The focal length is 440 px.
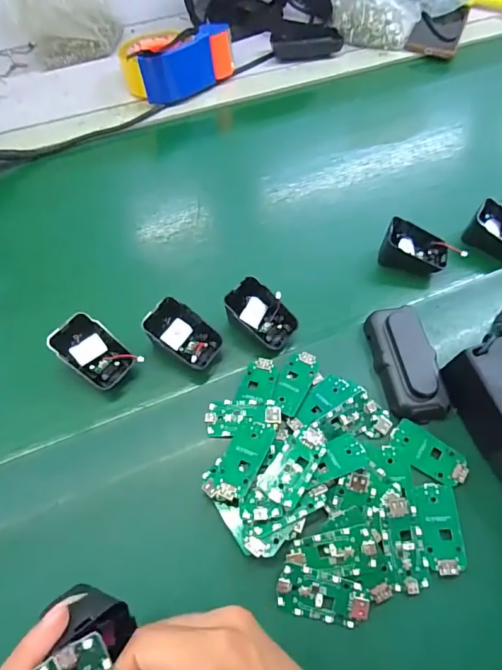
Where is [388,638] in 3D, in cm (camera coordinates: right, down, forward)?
(9.6, 21.2, 30.6)

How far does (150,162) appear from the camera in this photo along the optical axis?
2.193 ft

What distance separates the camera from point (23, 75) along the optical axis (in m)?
0.684

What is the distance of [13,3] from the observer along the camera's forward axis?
23.91 inches

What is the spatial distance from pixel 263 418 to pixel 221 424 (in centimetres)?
3.7

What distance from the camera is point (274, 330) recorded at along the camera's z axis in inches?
16.72

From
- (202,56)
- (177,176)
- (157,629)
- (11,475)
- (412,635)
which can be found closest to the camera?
(157,629)

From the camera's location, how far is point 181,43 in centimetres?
61.4

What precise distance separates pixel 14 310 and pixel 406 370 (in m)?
0.540

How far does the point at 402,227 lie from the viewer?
0.471 metres

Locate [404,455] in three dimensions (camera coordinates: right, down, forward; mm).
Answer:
(127, 100, 364)

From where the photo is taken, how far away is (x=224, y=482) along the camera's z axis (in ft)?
1.104

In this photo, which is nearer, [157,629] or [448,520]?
[157,629]

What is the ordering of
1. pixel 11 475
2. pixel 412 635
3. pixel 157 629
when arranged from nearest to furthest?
pixel 157 629, pixel 412 635, pixel 11 475

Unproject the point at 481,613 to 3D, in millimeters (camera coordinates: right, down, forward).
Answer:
(169, 204, 321)

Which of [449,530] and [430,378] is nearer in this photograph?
[449,530]

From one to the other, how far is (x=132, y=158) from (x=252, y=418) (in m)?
0.468

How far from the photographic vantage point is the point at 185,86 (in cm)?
63.3

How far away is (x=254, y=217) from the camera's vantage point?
76.6 cm

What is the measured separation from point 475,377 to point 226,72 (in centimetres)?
55.9

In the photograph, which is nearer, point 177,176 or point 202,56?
point 202,56

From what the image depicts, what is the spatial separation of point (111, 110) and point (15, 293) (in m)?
0.293

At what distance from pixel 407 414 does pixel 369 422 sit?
3.3 cm
